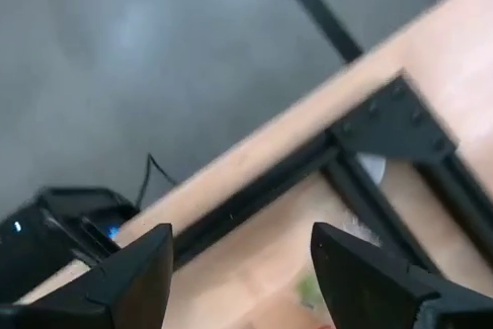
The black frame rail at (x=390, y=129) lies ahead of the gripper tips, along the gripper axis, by 4.5 inches.
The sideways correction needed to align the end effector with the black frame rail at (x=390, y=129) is 4.0 inches to the right.
